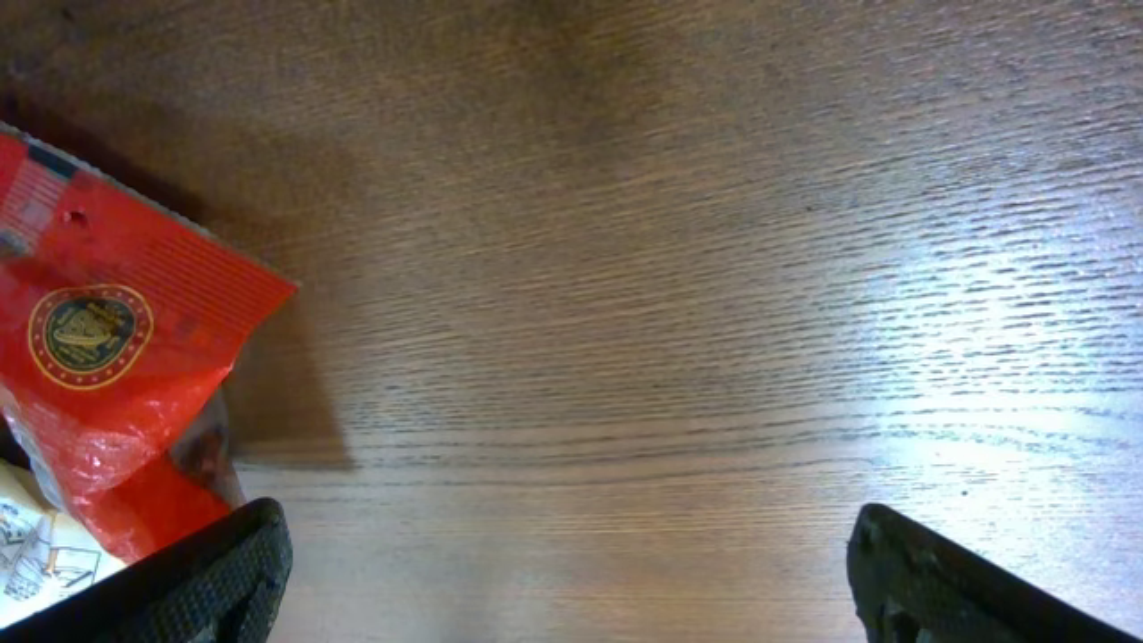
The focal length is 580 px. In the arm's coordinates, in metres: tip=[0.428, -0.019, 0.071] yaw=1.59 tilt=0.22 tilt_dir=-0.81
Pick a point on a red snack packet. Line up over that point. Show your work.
Red snack packet: at (136, 304)
Where the gripper would land: (613, 294)
Gap right in the image ≈ -0.117 m
Gap up in the image ≈ 0.005 m
Image right, in the arm's axes = (cos(yaw), sin(yaw)) = (cos(1.59), sin(1.59)) = (-0.019, 1.000)
Image up, in the arm's axes = (-sin(yaw), cos(yaw)) = (-1.000, -0.019)
Move = gap right * image right + gap up * image up = -0.117 * (-0.019, 1.000) + 0.005 * (-1.000, -0.019) = (-0.003, -0.117) m
New position = tip + move = (0.428, -0.019) + (-0.003, -0.117) = (0.425, -0.136) m
Length of the move = sqrt((-0.003)^2 + (-0.117)^2) = 0.117 m
Lined up before the move (within 0.02 m)? 0.117 >= 0.02, so no
